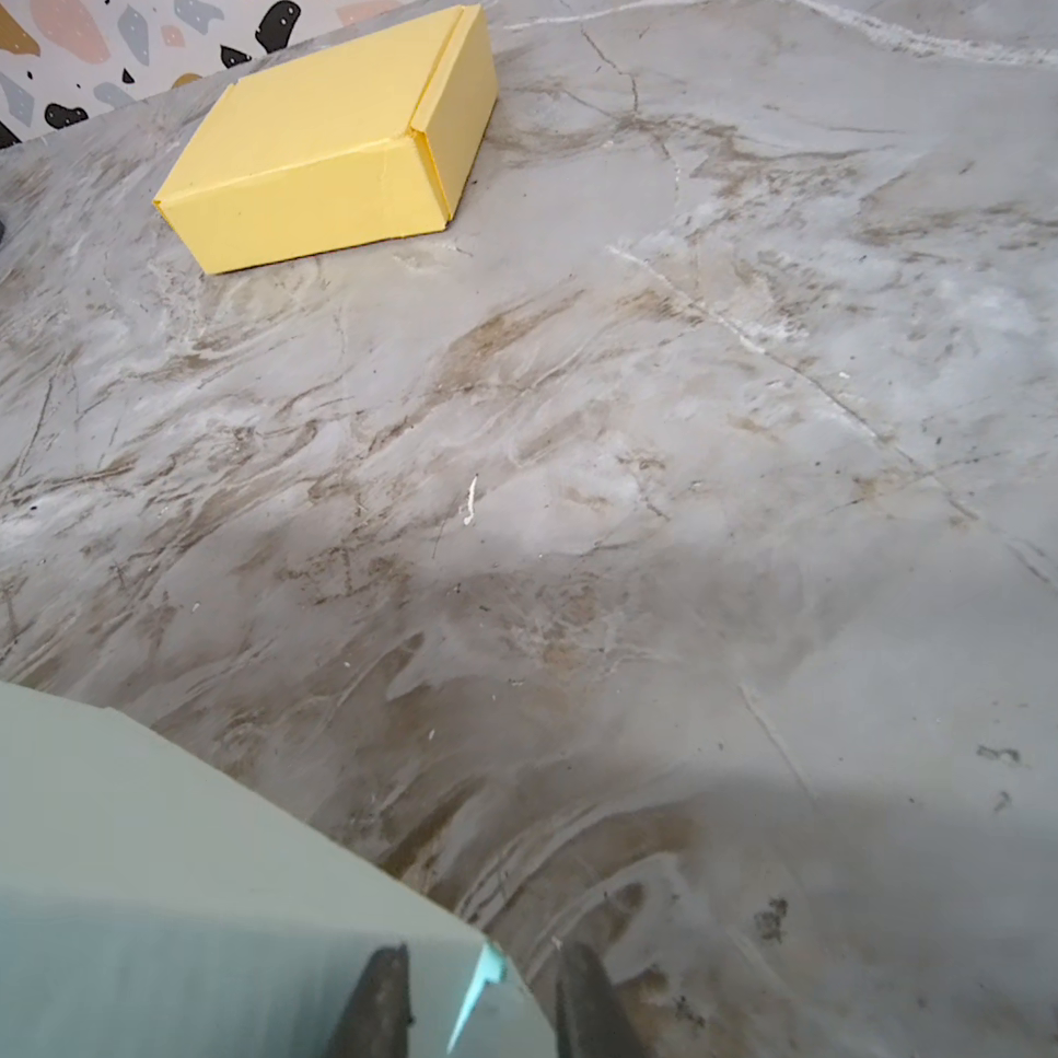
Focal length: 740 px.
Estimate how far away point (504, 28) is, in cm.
42.6
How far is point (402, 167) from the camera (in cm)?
31.9
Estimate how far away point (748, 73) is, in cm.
31.4
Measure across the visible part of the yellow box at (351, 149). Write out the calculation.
True span ≈ 17.1 cm
Opposite edges: (164, 213), (493, 102)
Apparent span = √((493 - 164)² + (213 - 102)²) = 347 px
